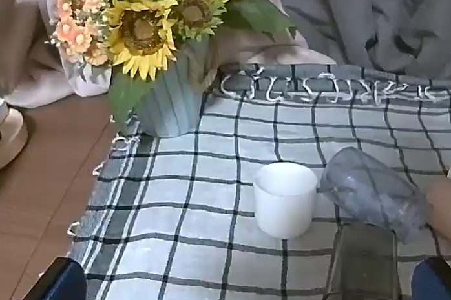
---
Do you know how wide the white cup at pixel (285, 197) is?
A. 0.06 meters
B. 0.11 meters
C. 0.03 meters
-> A.
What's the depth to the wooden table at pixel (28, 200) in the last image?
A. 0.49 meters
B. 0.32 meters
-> A.
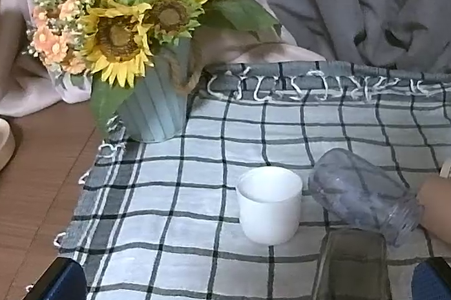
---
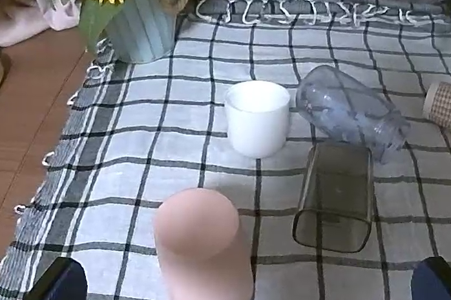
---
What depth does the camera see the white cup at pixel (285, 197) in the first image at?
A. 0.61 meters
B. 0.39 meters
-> B.
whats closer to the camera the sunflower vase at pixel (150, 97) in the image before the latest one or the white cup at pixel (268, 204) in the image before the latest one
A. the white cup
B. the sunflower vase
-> A.
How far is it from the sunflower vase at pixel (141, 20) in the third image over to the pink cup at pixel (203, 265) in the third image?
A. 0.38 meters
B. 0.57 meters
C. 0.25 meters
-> A.
